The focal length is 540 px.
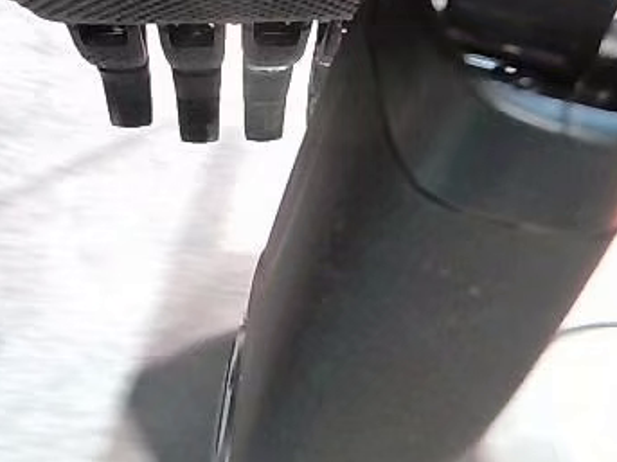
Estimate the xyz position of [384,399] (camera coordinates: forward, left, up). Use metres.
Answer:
(0.075, -0.009, -0.022)

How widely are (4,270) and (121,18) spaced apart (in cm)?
42.4

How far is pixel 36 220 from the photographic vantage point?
46.0 centimetres

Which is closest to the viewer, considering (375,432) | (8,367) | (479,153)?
(479,153)

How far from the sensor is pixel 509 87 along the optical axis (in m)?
0.05

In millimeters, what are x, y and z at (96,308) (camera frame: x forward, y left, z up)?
(482, 194, -72)

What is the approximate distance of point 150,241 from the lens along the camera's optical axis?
1.673 feet

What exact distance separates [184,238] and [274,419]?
45.9 centimetres

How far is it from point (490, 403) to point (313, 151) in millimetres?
38

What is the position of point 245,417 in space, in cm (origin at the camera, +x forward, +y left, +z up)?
(8.8, 1.0, -3.0)

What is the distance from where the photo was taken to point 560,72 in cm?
5.6

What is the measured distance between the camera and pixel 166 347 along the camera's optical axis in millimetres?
505

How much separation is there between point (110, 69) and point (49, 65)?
0.38 m

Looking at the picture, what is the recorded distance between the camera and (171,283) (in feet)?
1.69

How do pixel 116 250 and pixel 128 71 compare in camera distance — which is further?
pixel 116 250

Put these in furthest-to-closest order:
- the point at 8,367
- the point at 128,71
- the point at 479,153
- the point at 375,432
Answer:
the point at 8,367 > the point at 128,71 > the point at 375,432 > the point at 479,153

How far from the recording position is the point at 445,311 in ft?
0.21

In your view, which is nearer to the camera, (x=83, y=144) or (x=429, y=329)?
(x=429, y=329)

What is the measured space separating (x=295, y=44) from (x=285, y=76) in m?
0.04

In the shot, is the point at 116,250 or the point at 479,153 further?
the point at 116,250

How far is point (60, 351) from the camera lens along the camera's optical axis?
1.523ft

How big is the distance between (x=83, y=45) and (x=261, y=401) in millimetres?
96

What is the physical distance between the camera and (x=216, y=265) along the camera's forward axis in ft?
1.76
